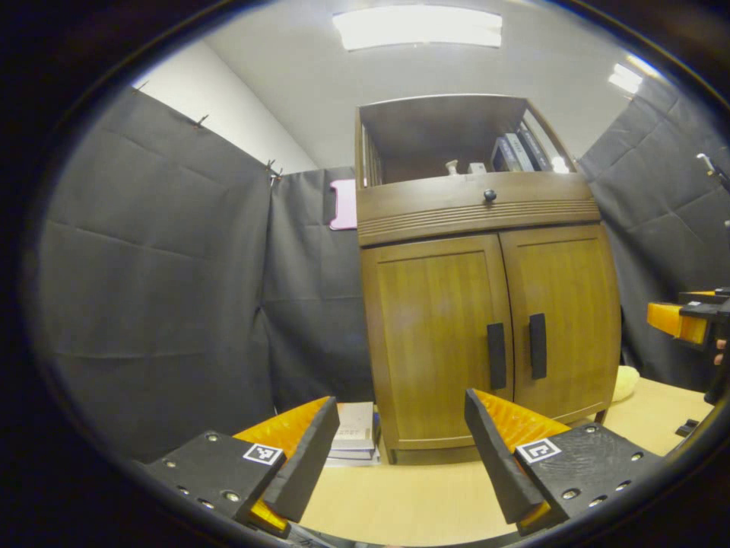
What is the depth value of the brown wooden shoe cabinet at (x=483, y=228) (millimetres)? The depth is 436 mm.
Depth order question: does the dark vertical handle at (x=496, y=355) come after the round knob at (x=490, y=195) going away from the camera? nope
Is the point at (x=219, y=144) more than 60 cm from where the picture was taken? yep
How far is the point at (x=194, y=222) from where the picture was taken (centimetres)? It's 82.3 cm away.
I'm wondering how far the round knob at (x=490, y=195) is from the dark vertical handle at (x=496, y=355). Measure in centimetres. Approximately 35.9 cm.
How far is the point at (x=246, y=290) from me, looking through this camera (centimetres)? Approximately 102.4 cm.
